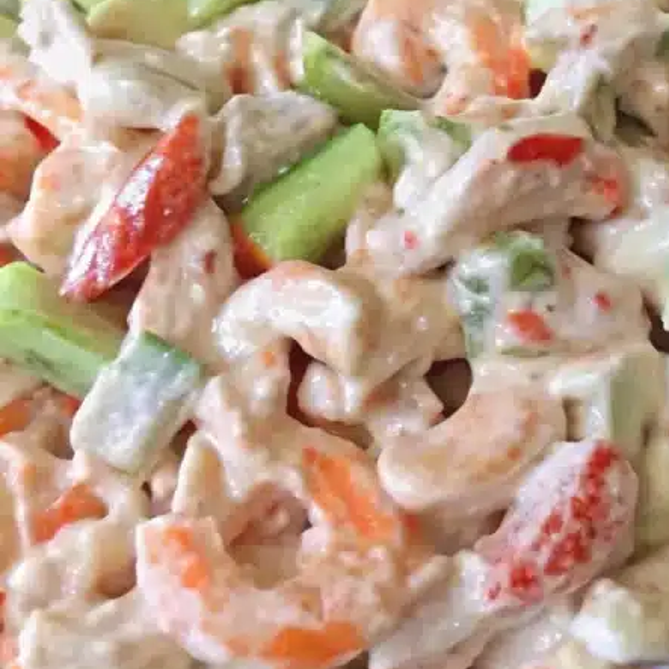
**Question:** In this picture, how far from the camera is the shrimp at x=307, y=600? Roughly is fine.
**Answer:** Seen from the camera, the shrimp at x=307, y=600 lies at a depth of 364 mm.

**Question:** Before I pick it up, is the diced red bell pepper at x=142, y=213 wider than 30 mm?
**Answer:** No

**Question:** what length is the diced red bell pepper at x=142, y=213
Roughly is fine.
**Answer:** A ruler laid along the diced red bell pepper at x=142, y=213 would read about 35 mm.

